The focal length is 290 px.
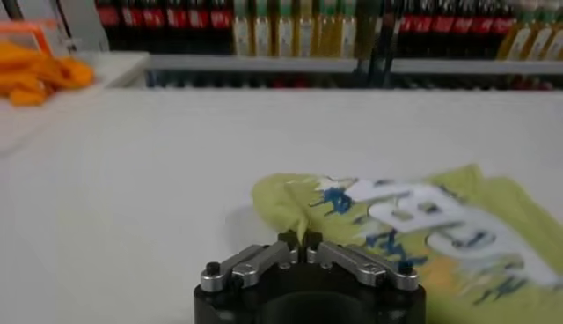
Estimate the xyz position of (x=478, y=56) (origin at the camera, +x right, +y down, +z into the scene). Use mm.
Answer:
(725, -402, 1055)

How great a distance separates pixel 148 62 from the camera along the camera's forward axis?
2.448 feet

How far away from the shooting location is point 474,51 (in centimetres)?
104.6

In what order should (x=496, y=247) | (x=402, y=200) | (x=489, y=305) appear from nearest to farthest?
1. (x=489, y=305)
2. (x=496, y=247)
3. (x=402, y=200)

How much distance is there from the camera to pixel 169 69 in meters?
1.16

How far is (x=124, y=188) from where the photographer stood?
305 mm

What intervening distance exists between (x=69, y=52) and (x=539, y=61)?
4.866ft

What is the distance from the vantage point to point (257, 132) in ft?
1.36

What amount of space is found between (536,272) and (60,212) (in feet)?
1.33

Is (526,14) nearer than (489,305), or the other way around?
(489,305)

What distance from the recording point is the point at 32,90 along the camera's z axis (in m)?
0.49

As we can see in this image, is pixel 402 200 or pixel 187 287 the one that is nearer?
pixel 187 287

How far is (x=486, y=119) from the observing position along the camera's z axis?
478 millimetres

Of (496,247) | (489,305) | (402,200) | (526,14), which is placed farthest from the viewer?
(526,14)

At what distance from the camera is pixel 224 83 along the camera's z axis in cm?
122.1

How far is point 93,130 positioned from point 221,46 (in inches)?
27.28

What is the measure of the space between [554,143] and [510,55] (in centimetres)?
85.1

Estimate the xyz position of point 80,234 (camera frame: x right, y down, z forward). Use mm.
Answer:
(-177, 60, 254)

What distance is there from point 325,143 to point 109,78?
19.34 inches

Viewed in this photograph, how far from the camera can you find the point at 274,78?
117.2 centimetres

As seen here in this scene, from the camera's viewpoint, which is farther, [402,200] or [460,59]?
[460,59]

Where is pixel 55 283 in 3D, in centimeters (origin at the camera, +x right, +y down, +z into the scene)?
(-16.9, 8.7, 21.5)

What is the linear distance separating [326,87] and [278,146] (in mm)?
927
